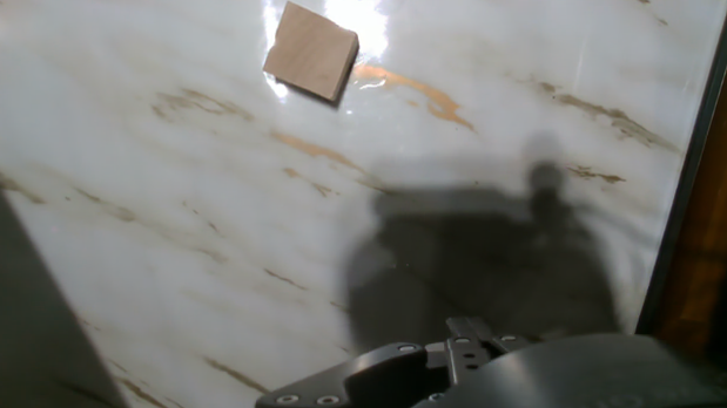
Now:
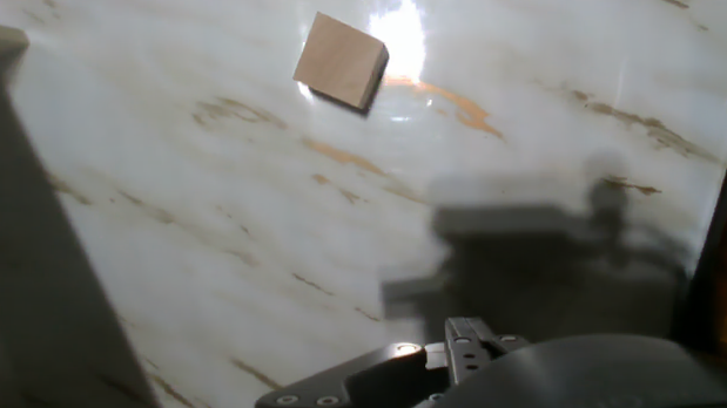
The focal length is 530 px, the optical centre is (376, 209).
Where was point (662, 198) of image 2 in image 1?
[626, 186]
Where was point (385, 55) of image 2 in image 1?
[356, 46]
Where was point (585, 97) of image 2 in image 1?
[553, 89]
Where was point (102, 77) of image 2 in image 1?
[53, 68]
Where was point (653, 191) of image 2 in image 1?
[617, 180]
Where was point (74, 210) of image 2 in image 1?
[25, 209]
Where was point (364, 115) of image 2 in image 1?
[335, 107]
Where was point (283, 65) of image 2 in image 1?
[248, 56]
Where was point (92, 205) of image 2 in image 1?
[45, 204]
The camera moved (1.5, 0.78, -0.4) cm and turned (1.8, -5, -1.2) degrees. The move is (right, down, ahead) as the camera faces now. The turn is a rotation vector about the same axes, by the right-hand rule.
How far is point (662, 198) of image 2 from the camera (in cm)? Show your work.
Match in image 1: (626, 186)
Lens distortion: small
Corrected for the turn = (626, 186) rotated by (-1.8, 5, 1.2) degrees = (685, 208)
Parallax in x = 685 − 662 = 23 px
Pixels from centre = 685 − 376 = 309 px
Depth = (focal length × move right − pixels from centre × move ahead) ÷ parallax = (530 × 1.5 − 309 × (-0.4)) ÷ 23 = (795 − (-123.6)) ÷ 23 = 918.6 ÷ 23 = 39.9 cm
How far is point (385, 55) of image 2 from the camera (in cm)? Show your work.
Match in image 1: (356, 46)
Lens distortion: small
Corrected for the turn = (356, 46) rotated by (-1.8, 5, 1.2) degrees = (405, 64)
Parallax in x = 405 − 385 = 20 px
Pixels from centre = 405 − 376 = 29 px
Depth = (focal length × move right − pixels from centre × move ahead) ÷ parallax = (530 × 1.5 − 29 × (-0.4)) ÷ 20 = (795 − (-11.6)) ÷ 20 = 806.6 ÷ 20 = 40.3 cm
